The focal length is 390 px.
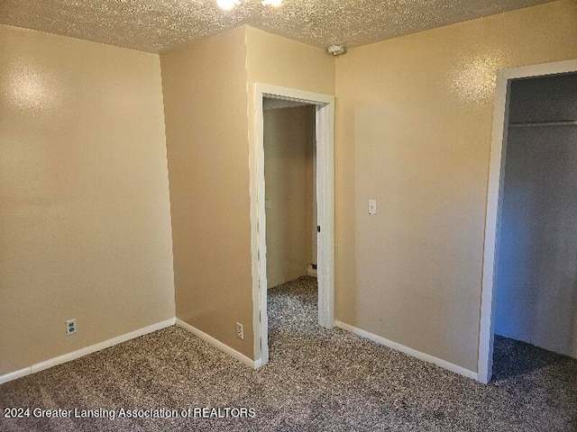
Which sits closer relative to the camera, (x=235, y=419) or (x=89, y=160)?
(x=235, y=419)

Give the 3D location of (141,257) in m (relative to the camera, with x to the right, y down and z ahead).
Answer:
(-1.27, 0.36, 3.36)

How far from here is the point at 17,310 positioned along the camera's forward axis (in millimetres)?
2729

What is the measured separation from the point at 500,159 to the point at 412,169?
594 mm

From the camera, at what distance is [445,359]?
2.81 meters

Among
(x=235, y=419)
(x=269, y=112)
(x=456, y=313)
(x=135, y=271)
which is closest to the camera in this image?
(x=235, y=419)

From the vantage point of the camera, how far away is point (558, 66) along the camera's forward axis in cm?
217

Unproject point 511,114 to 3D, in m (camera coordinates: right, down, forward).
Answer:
(1.79, -0.81, 3.12)

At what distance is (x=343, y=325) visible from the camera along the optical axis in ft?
11.4

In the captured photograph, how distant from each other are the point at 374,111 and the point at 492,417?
2.18 metres

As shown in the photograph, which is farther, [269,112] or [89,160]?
[269,112]

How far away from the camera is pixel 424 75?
106 inches

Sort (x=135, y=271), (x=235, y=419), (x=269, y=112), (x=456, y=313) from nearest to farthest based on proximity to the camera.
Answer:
(x=235, y=419) < (x=456, y=313) < (x=135, y=271) < (x=269, y=112)

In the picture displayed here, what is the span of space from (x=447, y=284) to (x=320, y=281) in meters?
1.11

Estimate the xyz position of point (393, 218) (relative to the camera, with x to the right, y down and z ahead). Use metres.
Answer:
(0.81, 0.02, 2.99)

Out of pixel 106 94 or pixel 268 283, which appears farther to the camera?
pixel 268 283

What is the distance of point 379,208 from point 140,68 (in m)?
2.24

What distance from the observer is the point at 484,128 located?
245 cm

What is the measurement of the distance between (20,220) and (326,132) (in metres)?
2.34

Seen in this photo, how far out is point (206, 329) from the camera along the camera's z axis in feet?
10.8

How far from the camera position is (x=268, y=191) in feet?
14.8

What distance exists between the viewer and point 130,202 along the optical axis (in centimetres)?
323

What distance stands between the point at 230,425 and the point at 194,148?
1.99 m
